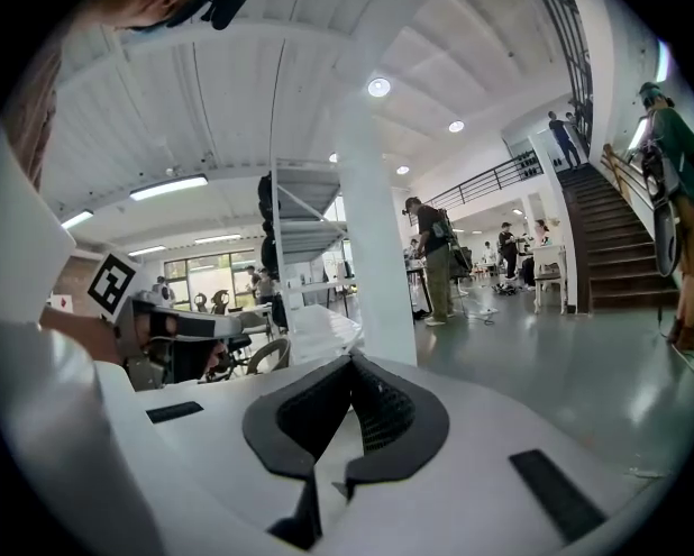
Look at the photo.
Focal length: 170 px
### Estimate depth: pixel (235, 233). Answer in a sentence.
I'd say 389cm.

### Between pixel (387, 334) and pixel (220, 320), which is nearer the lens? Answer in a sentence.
Pixel (220, 320) is nearer.

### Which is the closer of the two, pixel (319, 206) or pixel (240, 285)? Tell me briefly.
pixel (319, 206)

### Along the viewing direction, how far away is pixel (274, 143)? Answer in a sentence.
The camera is 171cm from pixel (274, 143).

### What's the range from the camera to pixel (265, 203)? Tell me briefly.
Estimated at 97cm.

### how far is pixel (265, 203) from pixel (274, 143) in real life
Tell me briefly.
Just about 150cm.

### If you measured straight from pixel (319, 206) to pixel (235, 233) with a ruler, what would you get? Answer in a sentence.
I get 344cm.

